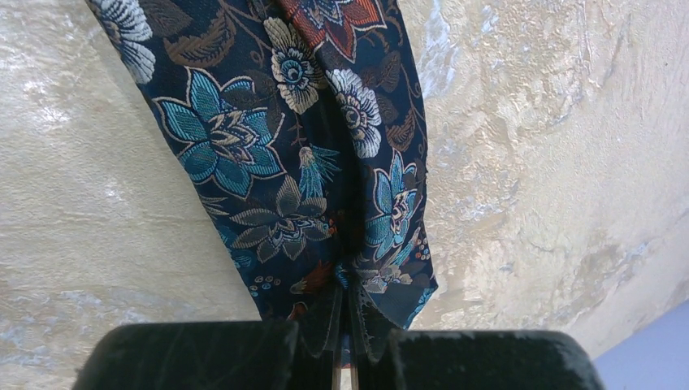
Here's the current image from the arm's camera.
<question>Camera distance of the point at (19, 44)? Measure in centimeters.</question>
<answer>8 centimeters</answer>
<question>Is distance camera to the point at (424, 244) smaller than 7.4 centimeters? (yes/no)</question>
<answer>no</answer>
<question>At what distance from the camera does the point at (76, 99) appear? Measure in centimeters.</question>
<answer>9 centimeters</answer>
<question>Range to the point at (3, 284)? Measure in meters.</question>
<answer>0.10 meters</answer>
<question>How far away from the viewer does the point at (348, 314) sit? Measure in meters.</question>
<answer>0.10 meters</answer>
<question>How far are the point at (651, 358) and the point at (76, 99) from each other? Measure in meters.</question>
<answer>0.55 meters</answer>
